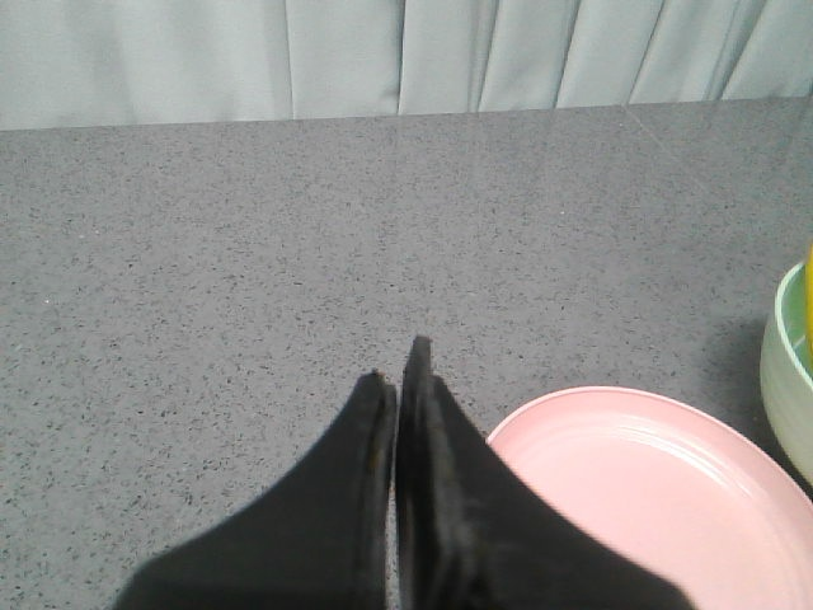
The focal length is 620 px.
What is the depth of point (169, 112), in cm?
64.8
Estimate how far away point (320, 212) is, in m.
0.56
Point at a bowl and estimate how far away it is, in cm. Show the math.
Pixel: (785, 380)
Edge pixels: (786, 275), (786, 451)
Span in pixels = 451 − 275 = 176 px
True span ≈ 10.1 cm
Depth = focal length × true span ÷ span in pixels = 620 × 10.1 ÷ 176 = 35.6 cm
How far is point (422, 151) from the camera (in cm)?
64.5
